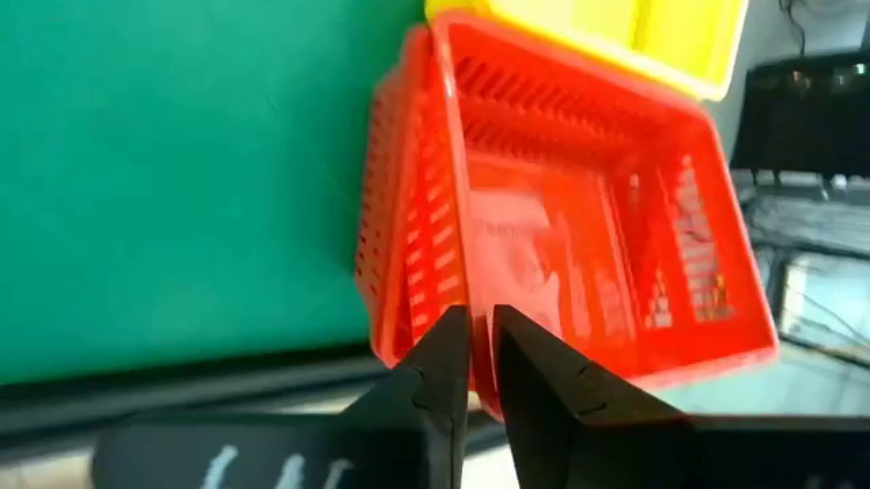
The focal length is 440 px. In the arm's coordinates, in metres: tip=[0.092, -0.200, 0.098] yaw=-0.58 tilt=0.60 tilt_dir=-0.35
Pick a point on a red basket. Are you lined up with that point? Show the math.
Red basket: at (566, 211)
Spot straight below the gripper: (395, 279)
Error right in the image ≈ 0.108 m
Error up in the image ≈ 0.011 m
Image right, in the arm's axes = (cos(yaw), sin(yaw)) = (cos(-0.58), sin(-0.58)) = (0.836, -0.548)
Image up, in the arm's axes = (-sin(yaw), cos(yaw)) = (0.548, 0.836)
Move = error right × image right + error up × image up = 0.108 × (0.836, -0.548) + 0.011 × (0.548, 0.836) = (0.096, -0.050) m
Goal = tip + move = (0.092, -0.200) + (0.096, -0.050) = (0.188, -0.250) m
Distance to move = √(0.096² + (-0.050)²) = 0.108 m
Lined up (within 0.02 m)? 0.108 ≥ 0.02, so no
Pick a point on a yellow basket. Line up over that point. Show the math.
Yellow basket: at (669, 38)
Spot straight below the gripper: (395, 279)
Error right in the image ≈ 0.169 m
Error up in the image ≈ 0.096 m
Image right, in the arm's axes = (cos(yaw), sin(yaw)) = (cos(-0.58), sin(-0.58)) = (0.836, -0.548)
Image up, in the arm's axes = (-sin(yaw), cos(yaw)) = (0.548, 0.836)
Move = error right × image right + error up × image up = 0.169 × (0.836, -0.548) + 0.096 × (0.548, 0.836) = (0.194, -0.012) m
Goal = tip + move = (0.092, -0.200) + (0.194, -0.012) = (0.286, -0.212) m
Distance to move = √(0.194² + (-0.012)²) = 0.194 m
Already lined up (within 0.02 m)? 0.194 ≥ 0.02, so no
